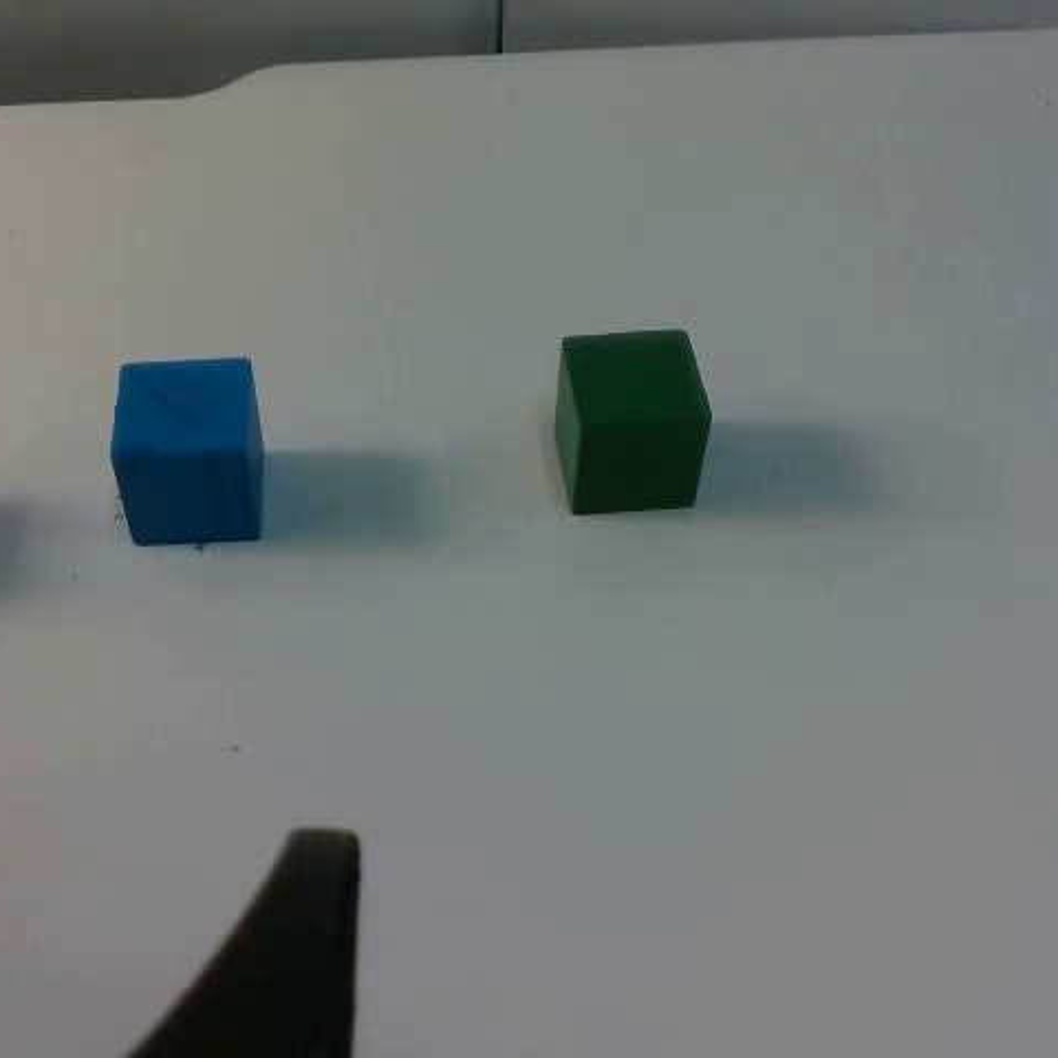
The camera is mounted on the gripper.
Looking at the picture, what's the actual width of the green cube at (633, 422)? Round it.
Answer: 6 cm
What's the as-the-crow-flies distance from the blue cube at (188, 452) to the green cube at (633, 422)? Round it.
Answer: 16 cm
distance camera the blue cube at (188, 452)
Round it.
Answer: 48 cm
